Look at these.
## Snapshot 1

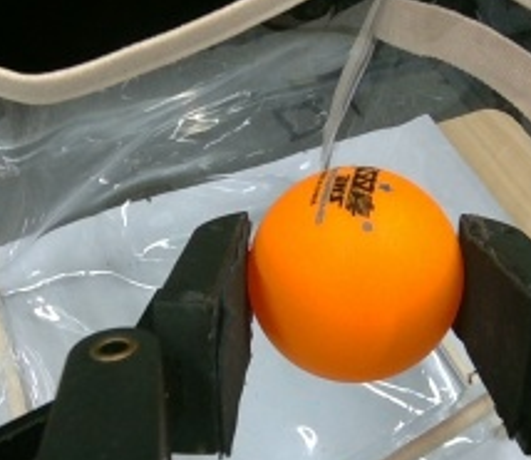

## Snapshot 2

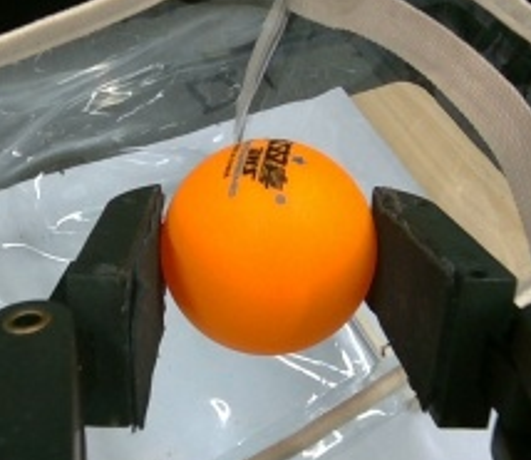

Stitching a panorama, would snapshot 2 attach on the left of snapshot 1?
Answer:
No.
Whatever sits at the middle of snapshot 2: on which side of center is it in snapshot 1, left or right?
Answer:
Right.
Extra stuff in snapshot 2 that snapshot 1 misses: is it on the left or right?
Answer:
Right.
